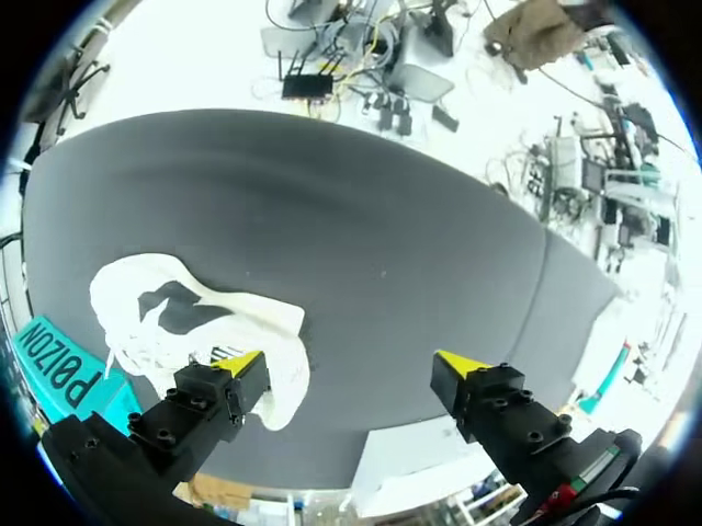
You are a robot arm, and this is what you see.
The estimated depth of point [269, 340] from the camera is 18.8 centimetres.
Relative to the camera, point [364, 369] sits at a depth of 28.3 centimetres.
From the camera's viewpoint, the closer of point [246, 149] and point [463, 388] is point [463, 388].
In this image, the depth of point [382, 454] is roughly 27.3 centimetres.
